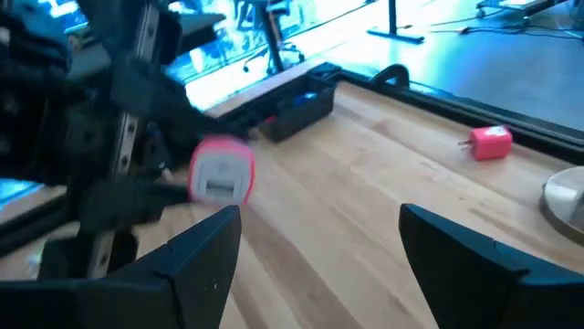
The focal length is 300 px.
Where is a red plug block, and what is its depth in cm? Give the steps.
Pixel: (489, 142)
Edge pixels: (487, 127), (491, 159)
Size in the image = √((491 − 487)² + (159 − 127)²) = 32 px
Real size ≈ 4.2 cm
Depth = focal length × real size / size in the image = 300 × 4.2 / 32 = 39.4 cm
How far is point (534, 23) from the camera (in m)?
2.41
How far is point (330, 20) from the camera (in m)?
3.51
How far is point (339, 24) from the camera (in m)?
3.53
